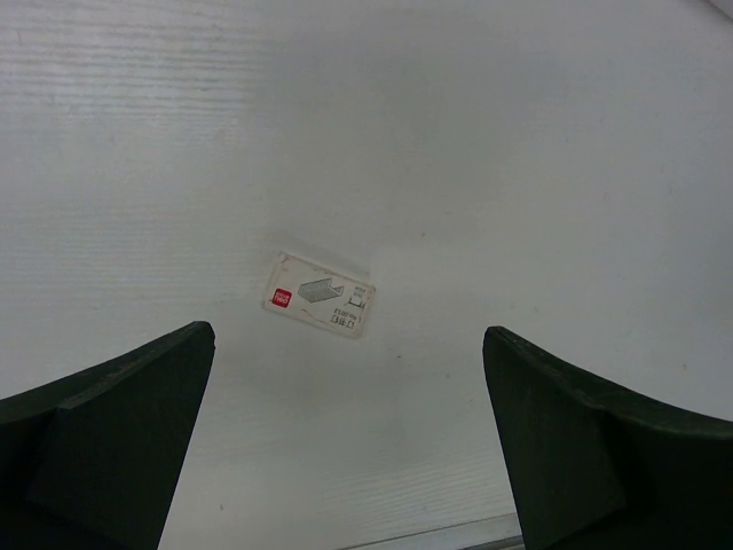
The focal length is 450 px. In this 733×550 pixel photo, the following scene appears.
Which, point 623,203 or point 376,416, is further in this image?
point 623,203

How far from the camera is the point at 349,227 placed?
0.245 meters

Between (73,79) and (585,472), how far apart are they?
24.5 cm

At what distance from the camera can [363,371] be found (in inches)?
10.22

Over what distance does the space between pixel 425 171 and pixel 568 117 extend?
10.0 centimetres

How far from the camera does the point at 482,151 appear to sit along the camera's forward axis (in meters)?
0.260

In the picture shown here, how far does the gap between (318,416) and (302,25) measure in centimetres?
20.9

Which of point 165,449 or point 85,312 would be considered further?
point 85,312

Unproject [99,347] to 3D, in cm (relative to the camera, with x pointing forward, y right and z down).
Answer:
(22.0, -13.0, 3.3)

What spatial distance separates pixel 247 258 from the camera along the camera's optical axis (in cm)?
23.3

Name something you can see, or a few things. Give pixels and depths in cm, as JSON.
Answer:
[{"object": "staple box", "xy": [322, 309], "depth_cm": 23.3}]

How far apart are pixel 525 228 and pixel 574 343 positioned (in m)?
0.087

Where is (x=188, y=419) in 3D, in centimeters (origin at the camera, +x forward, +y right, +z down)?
(13.1, -5.1, 4.0)

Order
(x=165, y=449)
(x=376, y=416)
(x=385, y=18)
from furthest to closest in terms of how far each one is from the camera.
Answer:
(x=376, y=416) → (x=385, y=18) → (x=165, y=449)

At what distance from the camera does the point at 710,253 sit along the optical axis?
318 mm

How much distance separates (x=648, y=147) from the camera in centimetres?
29.0

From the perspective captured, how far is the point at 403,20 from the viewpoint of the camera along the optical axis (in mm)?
237

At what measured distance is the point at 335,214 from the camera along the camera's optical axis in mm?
242
